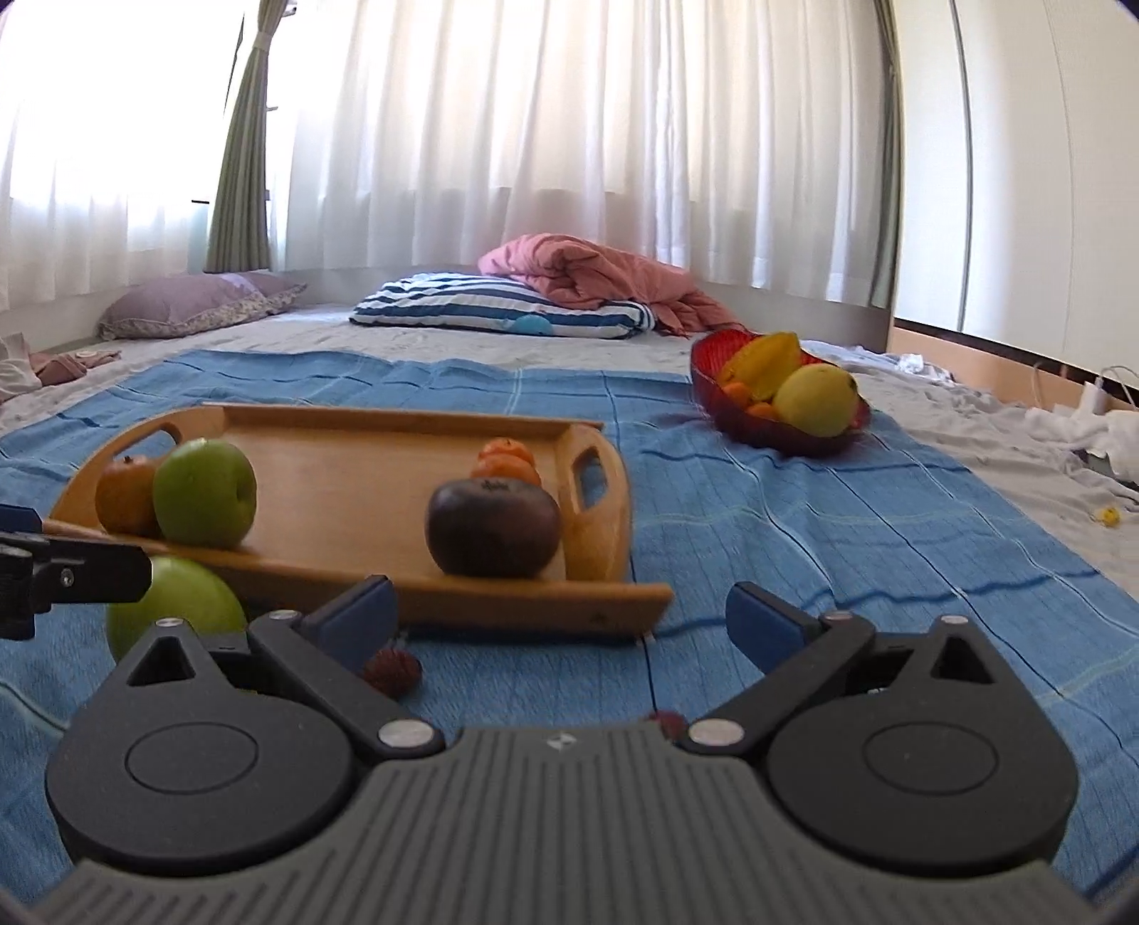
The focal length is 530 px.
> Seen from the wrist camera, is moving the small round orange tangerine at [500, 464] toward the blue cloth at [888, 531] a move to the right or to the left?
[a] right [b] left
a
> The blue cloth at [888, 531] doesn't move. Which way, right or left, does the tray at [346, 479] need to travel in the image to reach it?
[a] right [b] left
a
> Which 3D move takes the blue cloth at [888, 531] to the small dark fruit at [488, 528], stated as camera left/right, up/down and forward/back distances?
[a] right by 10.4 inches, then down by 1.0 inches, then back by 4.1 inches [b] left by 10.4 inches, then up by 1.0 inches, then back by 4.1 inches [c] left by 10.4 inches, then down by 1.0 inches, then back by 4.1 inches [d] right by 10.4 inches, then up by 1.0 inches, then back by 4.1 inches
b
